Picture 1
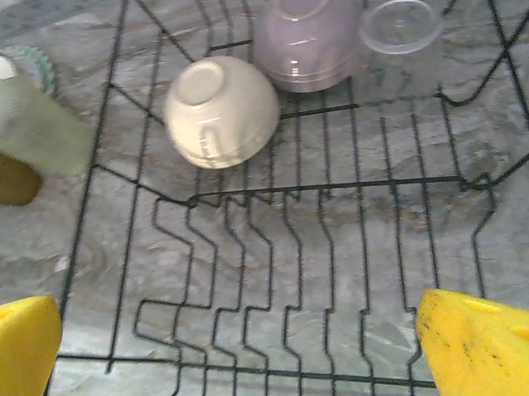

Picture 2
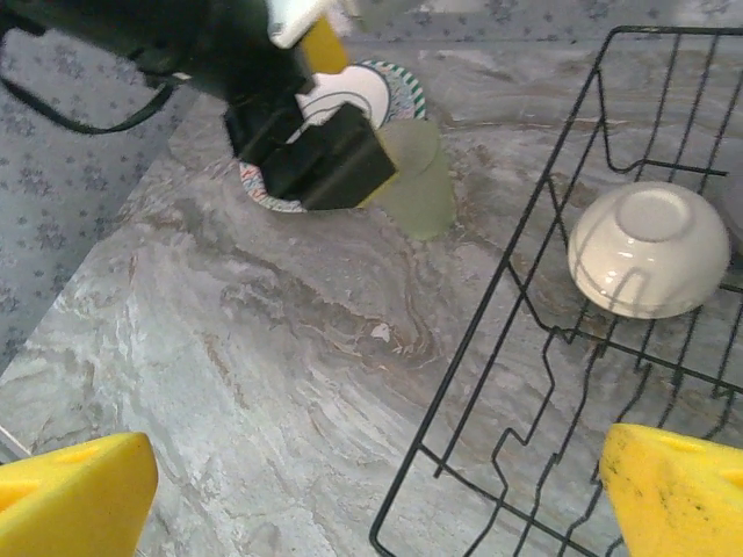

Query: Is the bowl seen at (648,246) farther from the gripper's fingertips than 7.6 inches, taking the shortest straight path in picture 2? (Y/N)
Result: Y.
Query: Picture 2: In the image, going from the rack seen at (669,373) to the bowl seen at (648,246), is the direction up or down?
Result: Up.
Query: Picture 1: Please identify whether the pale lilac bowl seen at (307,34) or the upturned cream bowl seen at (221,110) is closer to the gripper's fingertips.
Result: The upturned cream bowl.
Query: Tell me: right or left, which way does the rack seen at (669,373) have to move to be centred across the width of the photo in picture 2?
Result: Left.
